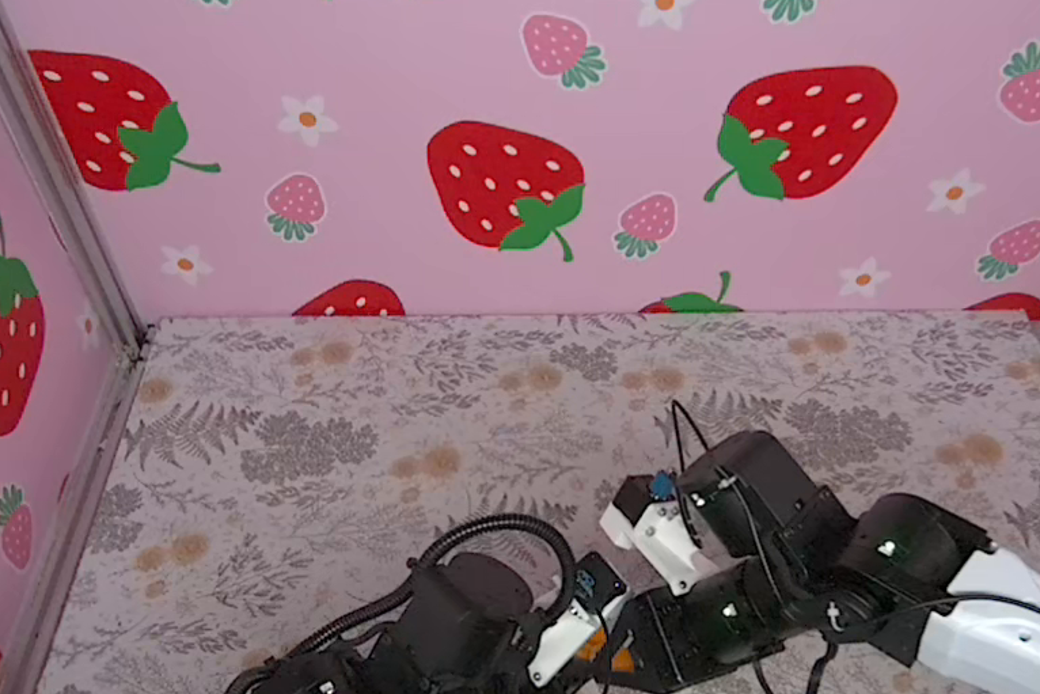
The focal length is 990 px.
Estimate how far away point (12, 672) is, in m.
0.998
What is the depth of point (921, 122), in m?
1.064
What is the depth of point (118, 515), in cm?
106.7
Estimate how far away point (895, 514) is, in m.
0.552
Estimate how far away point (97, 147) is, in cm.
106.8
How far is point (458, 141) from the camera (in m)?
1.082
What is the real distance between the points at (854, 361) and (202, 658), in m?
0.807
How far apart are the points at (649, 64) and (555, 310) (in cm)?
34.2
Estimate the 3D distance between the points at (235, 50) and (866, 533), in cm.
77.8
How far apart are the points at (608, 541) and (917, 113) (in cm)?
63.7
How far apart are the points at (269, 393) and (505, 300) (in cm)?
30.9
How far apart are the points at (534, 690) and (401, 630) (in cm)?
13.1
